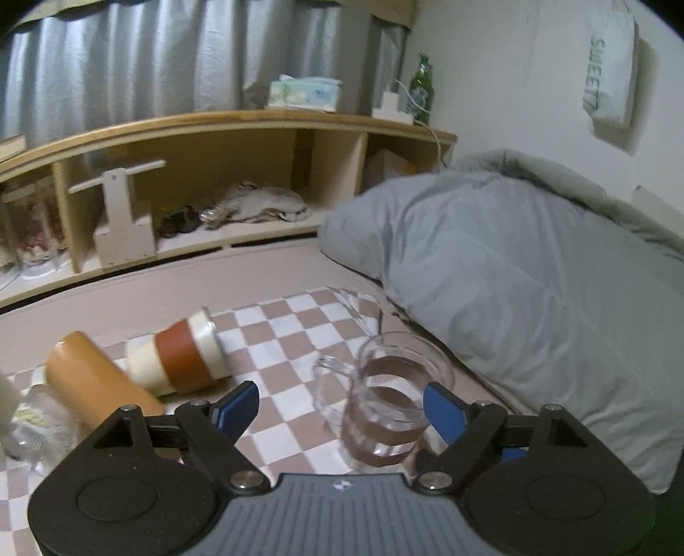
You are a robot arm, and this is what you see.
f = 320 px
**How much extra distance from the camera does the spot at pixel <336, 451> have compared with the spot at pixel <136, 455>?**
About 0.240 meters

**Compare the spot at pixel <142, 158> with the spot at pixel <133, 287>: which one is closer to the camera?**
The spot at pixel <133, 287>

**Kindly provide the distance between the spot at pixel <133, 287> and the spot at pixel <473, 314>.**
About 0.608 meters

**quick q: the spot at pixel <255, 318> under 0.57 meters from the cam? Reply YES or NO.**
YES

